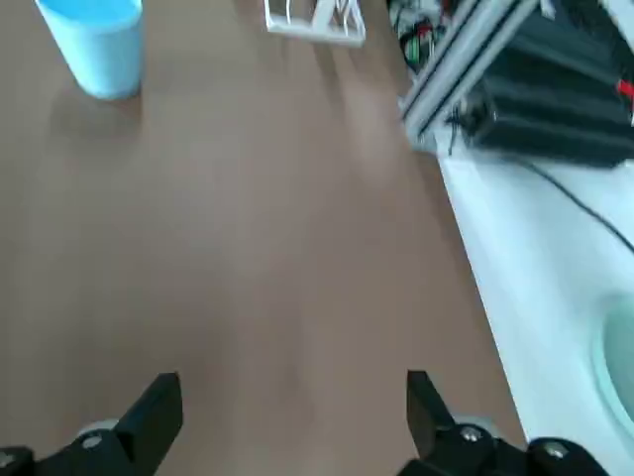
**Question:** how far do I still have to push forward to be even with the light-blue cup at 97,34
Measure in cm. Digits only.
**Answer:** 17.2

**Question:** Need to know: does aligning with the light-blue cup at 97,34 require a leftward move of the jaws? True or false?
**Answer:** True

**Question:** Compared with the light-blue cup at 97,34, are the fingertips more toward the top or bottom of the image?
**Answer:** Bottom

